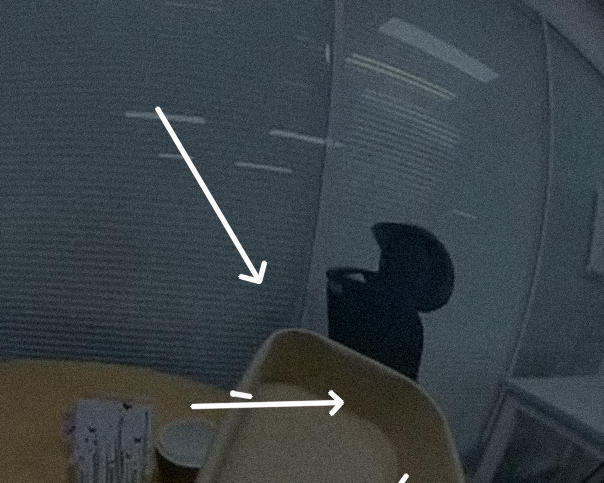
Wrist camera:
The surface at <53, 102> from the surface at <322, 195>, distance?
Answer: 31.4in.
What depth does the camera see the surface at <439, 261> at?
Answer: 26.5in.
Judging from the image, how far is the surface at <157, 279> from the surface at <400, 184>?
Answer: 31.5in.
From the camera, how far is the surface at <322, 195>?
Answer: 40.6in.
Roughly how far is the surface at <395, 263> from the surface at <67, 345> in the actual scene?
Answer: 35.4in.
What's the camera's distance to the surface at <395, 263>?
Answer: 29.9in.
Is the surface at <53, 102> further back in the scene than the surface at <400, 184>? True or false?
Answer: False.
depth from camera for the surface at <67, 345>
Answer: 30.1in.
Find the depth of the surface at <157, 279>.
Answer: 34.1in.
